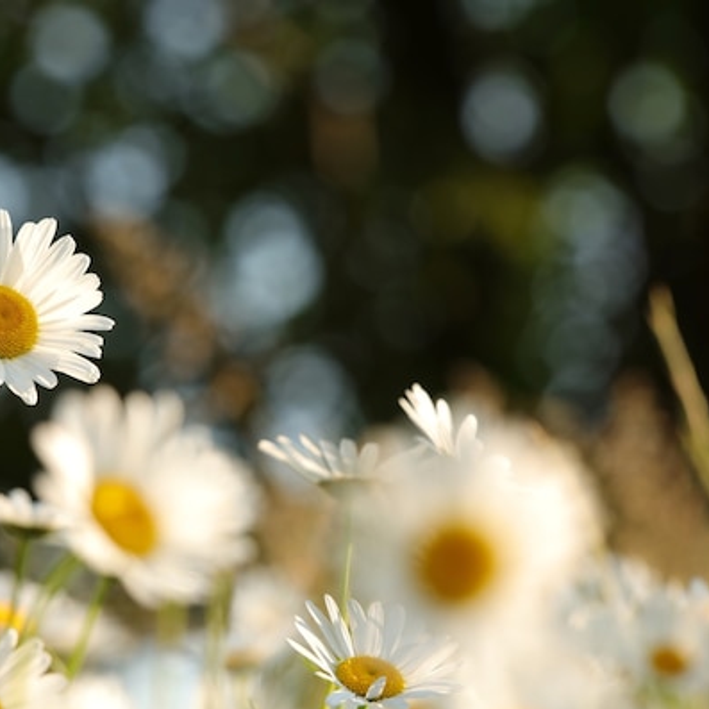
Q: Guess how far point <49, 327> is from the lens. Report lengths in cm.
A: 44 cm.
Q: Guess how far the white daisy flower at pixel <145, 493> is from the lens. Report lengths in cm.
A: 51 cm.
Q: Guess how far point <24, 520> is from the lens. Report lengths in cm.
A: 50 cm.
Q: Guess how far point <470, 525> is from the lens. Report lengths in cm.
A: 36 cm.
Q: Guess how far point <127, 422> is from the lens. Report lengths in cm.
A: 52 cm.
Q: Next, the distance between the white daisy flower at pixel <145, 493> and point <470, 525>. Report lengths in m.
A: 0.16 m.
